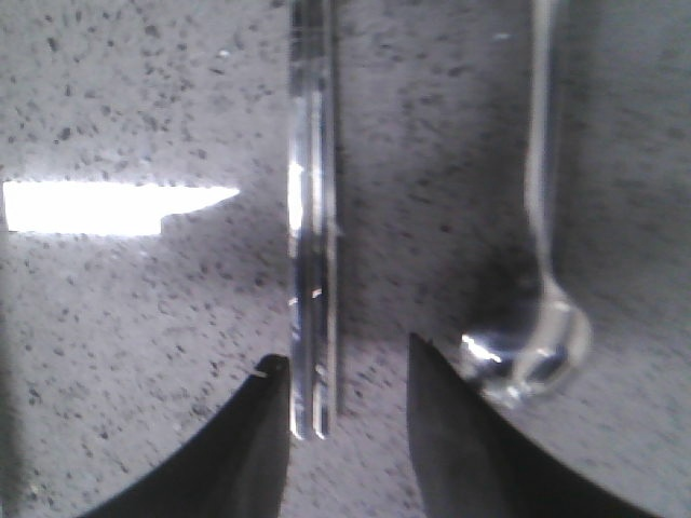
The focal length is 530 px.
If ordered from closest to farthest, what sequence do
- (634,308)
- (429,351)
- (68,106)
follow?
(429,351), (68,106), (634,308)

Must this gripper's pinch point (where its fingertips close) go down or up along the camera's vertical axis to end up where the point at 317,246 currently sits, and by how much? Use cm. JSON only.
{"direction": "up", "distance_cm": 3.2}

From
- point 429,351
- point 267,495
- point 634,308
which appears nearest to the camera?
point 267,495

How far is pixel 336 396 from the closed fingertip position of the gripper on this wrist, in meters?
0.049

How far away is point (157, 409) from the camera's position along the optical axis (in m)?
0.162

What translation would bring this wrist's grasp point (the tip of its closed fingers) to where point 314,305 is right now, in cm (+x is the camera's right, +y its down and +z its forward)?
(-1.1, -1.5, 3.7)

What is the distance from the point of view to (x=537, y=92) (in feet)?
0.461

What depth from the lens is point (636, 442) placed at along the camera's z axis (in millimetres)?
173

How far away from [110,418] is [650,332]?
0.542 ft

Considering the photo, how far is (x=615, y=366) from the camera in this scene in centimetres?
16.5

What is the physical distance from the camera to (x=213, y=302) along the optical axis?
0.153 metres

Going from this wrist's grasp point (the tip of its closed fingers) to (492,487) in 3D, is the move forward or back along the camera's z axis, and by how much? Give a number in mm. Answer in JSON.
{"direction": "back", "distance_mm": 50}

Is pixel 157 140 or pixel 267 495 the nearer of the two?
pixel 267 495

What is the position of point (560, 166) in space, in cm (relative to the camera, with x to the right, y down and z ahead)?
(6.0, -2.2, 14.6)

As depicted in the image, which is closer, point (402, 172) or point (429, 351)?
point (429, 351)

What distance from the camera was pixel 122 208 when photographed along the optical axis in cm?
14.4

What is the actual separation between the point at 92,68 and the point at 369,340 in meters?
0.104

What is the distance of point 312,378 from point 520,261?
70mm

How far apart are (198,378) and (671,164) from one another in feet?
0.485

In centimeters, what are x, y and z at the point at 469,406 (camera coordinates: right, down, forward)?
(2.1, 2.6, 8.7)

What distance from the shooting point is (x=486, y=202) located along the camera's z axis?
0.486 feet

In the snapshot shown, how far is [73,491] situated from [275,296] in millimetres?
92

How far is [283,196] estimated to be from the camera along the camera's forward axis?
145 millimetres

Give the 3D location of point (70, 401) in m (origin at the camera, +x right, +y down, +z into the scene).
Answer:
(-0.081, 0.046, 0.160)

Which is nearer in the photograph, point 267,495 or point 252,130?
point 267,495

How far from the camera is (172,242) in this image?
5.80 inches

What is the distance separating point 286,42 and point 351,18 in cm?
1.7
